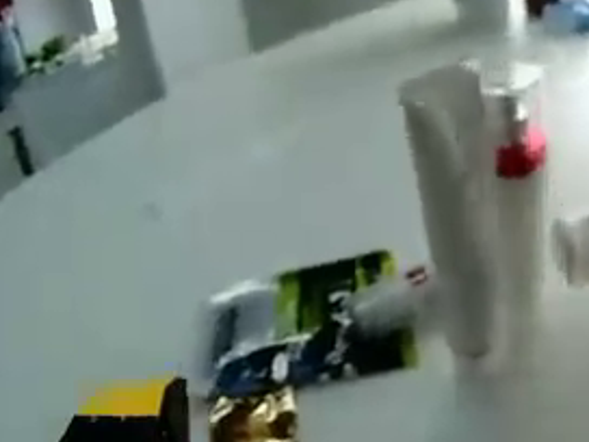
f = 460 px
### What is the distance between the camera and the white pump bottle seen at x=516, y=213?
20.7 cm.

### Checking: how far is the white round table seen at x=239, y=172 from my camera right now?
59.2 cm.

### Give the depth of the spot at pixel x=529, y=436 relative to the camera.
20.5 cm.

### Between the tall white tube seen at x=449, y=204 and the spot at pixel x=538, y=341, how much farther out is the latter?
7.8 cm.

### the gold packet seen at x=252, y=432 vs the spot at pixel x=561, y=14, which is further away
The spot at pixel x=561, y=14.

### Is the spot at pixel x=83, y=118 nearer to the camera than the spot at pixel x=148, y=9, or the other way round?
The spot at pixel x=83, y=118.

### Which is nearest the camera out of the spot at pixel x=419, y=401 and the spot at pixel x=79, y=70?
The spot at pixel x=419, y=401.

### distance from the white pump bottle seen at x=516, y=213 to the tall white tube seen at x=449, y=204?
5.8 cm.

